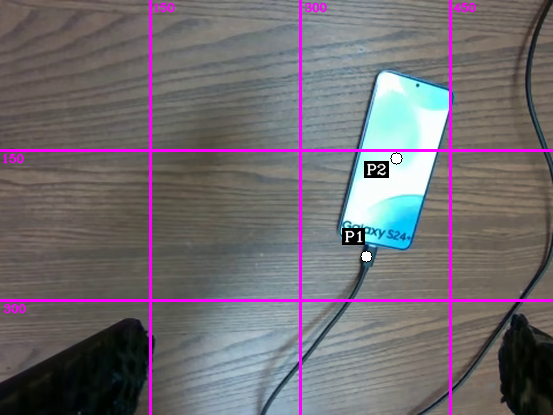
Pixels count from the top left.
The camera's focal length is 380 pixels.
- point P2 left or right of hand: right
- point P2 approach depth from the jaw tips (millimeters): 263
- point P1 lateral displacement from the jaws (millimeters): 36 right
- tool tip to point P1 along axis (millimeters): 239
